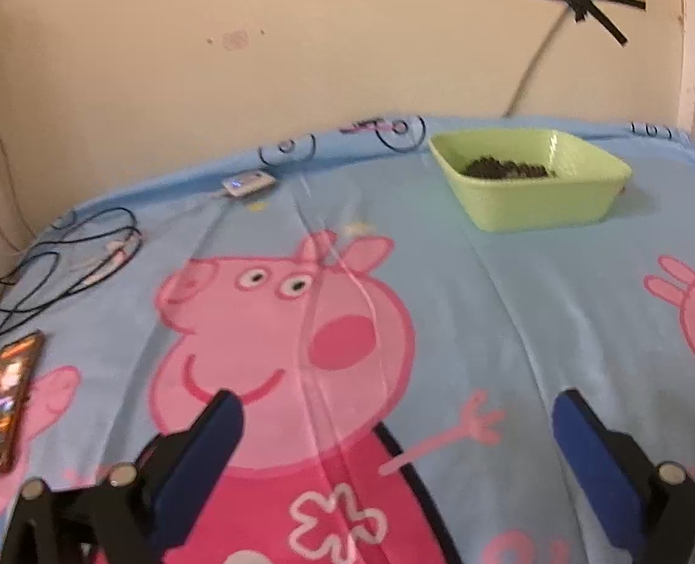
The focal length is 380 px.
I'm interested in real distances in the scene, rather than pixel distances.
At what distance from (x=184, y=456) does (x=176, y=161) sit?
1.828 ft

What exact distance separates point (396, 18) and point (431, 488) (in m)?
0.528

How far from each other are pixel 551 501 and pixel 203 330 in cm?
24.6

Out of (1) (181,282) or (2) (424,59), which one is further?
(2) (424,59)

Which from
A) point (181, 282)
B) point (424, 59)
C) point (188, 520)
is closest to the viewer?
point (188, 520)

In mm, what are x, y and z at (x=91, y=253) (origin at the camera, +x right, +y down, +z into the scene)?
(-357, -42, 440)

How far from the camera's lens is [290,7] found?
1.350 ft

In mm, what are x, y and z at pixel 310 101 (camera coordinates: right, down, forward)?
(-57, -254, 492)

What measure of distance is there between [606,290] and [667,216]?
173 millimetres

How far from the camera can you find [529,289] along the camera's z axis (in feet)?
0.785

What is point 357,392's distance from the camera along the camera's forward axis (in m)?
0.200

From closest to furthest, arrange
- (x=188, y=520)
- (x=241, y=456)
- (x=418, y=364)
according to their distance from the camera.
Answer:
(x=188, y=520), (x=241, y=456), (x=418, y=364)

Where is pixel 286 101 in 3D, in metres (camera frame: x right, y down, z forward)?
(-0.091, -0.254, 0.490)

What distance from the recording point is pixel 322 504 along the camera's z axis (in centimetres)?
15.1

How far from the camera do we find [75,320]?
315mm

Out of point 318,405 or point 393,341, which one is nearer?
point 318,405

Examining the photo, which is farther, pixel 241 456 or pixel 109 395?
pixel 109 395

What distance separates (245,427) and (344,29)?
1.593ft

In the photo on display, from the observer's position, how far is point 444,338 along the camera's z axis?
219 mm

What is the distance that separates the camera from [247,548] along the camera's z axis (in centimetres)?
13.9

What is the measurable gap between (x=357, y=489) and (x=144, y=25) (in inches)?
24.18

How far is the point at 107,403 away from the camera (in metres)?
0.220

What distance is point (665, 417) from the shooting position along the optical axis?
0.456 ft
